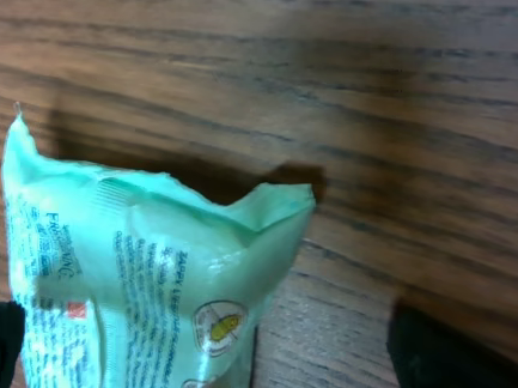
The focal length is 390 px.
My fingers need to get to the green packet. Left or right, up or down, forward or back, by how much each? Reply in plain English.
0.5 in to the left, 0.8 in up and 0.2 in back, gripper frame.
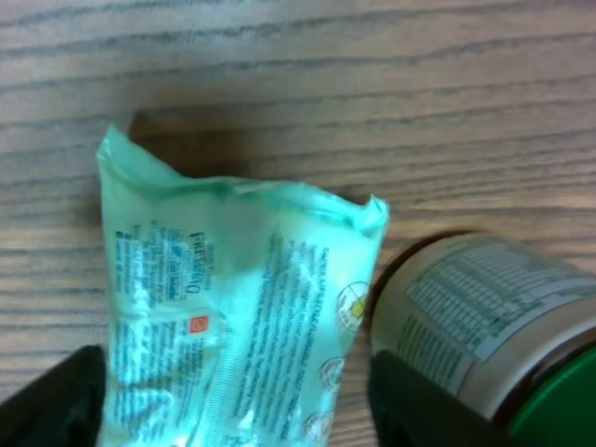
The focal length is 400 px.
My fingers need to get to the green packet. Left or right, up or down, forward or back, by how much each? Reply in plain English.
0.0 in to the right, 0.8 in up and 0.7 in forward, gripper frame.
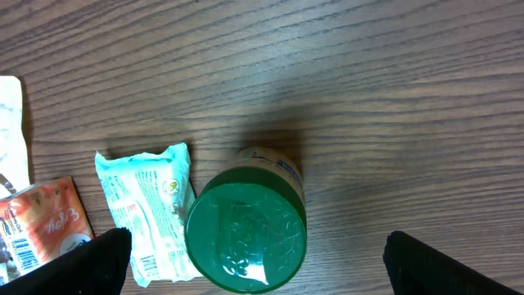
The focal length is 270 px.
My fingers need to get to the barcode at (148, 260). Left or right, up or down, forward or back, by how much each? Reply in plain English.
3.8 in to the left, 4.4 in down and 3.6 in forward, gripper frame.
